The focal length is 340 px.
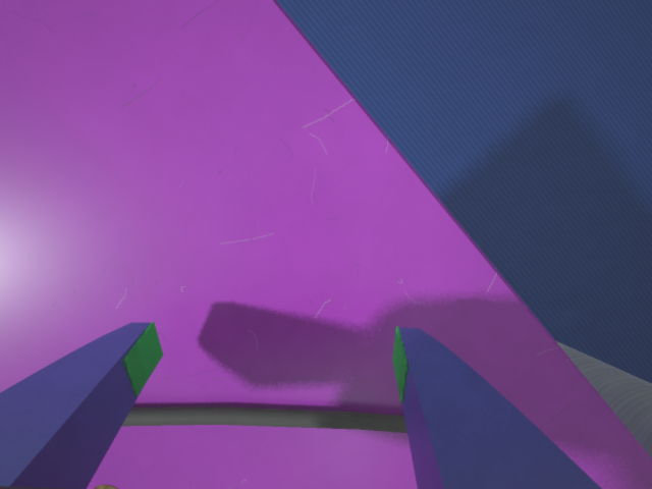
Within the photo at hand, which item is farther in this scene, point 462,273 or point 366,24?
point 366,24

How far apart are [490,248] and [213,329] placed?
87.4cm

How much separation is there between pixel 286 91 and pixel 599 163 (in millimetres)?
1061

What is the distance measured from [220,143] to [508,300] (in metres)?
0.138

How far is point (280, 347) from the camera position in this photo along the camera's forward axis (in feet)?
0.457

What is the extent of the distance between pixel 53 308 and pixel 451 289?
0.526 feet

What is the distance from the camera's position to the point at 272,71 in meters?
0.133

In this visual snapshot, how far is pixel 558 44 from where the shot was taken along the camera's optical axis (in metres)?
0.857

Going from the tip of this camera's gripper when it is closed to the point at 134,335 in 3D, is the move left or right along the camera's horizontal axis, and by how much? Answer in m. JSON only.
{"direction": "left", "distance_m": 0.044}

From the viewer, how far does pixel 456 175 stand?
854mm

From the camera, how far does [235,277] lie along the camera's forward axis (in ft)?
0.447

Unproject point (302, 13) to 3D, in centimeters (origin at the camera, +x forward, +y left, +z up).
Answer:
(79.9, 5.7, 54.8)

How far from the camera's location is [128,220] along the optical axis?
131 millimetres

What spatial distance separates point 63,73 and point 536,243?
0.999 m

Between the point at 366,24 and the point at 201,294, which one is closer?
the point at 201,294

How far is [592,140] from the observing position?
880 millimetres

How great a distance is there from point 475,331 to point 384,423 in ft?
0.179

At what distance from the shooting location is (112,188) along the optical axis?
13.0 centimetres

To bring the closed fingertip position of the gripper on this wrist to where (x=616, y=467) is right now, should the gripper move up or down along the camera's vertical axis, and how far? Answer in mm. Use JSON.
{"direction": "down", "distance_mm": 69}

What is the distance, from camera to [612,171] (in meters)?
0.889

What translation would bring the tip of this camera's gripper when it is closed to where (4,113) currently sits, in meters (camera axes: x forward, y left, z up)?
(0.008, 0.102, 0.083)

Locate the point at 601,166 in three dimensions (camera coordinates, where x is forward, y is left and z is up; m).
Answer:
(0.886, -0.725, 0.205)

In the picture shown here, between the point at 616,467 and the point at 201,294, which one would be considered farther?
the point at 616,467

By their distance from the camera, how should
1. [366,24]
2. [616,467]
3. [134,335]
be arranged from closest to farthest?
[134,335]
[616,467]
[366,24]

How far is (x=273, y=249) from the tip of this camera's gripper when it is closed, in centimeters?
3.7

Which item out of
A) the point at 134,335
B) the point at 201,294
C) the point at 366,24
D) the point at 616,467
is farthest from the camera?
the point at 366,24

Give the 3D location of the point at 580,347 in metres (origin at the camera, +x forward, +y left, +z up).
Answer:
(0.910, -0.687, -0.279)
